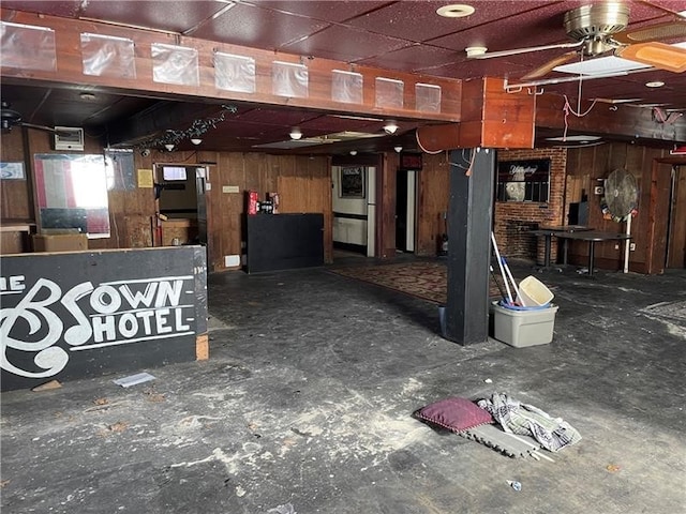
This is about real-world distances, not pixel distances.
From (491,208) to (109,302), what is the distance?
358 centimetres

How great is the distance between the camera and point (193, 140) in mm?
6879

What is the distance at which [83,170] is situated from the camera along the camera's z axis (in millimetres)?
7316

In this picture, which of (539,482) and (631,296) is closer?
(539,482)

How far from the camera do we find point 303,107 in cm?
372

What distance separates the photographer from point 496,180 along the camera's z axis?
10.9m

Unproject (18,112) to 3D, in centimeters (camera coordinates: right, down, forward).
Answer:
(-353, -157, 544)

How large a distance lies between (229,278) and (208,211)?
4.42 feet

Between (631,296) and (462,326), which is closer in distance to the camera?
(462,326)

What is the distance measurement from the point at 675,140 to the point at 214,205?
23.6ft

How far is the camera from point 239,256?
30.9 ft

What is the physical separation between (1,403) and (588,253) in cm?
903

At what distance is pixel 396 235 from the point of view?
11.6 m

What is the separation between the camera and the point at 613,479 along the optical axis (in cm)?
272

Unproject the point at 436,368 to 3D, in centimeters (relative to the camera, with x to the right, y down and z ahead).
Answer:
(82, 97, 435)

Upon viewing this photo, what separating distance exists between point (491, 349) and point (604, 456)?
6.24ft

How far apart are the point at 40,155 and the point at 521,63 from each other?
6.40 m

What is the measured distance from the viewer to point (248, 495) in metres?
2.58

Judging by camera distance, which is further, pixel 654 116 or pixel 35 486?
pixel 654 116

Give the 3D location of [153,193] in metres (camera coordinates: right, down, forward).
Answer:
(-3.12, -1.05, 8.23)

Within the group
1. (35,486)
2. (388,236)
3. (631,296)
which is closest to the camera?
(35,486)

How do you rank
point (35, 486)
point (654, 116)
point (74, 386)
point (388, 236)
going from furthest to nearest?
1. point (388, 236)
2. point (654, 116)
3. point (74, 386)
4. point (35, 486)

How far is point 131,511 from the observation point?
96.2 inches
